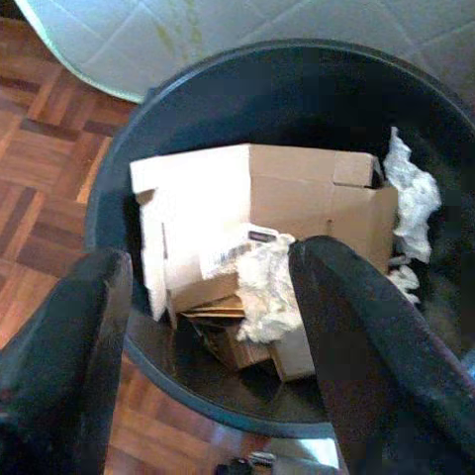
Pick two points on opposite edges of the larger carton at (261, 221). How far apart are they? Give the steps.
True size: about 21.5 cm
Edges: (143, 239), (396, 201)
Size in pixels = sqrt((396 - 143)^2 + (239 - 201)^2) = 256 px
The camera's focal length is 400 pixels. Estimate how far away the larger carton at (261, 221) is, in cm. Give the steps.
Depth = focal length * true size / size in pixels = 400 * 21.5 / 256 = 33.6 cm
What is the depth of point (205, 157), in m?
0.37
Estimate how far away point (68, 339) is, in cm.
6.2
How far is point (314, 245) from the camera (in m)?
0.09
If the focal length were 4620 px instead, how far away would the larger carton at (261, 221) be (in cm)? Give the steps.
Depth = focal length * true size / size in pixels = 4620 * 21.5 / 256 = 388.0 cm
